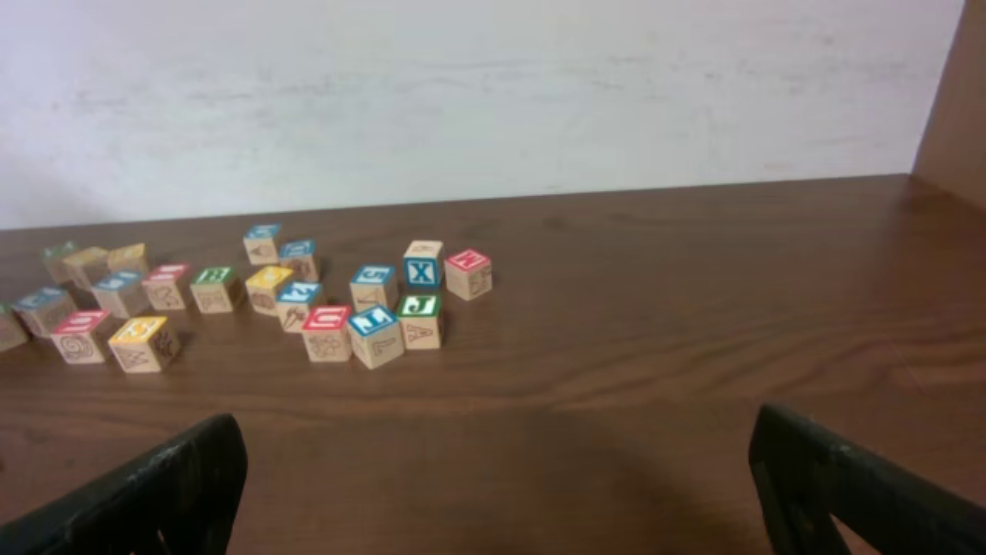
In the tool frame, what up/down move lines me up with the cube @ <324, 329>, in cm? Move 11.3 centimetres down.
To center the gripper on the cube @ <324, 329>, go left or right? Should be left.
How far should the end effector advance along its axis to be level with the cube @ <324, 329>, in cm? Approximately 23.8 centimetres.
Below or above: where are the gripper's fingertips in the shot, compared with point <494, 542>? In the shot, the gripper's fingertips are above point <494, 542>.
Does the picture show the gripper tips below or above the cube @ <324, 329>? In the picture, the gripper tips are below the cube @ <324, 329>.
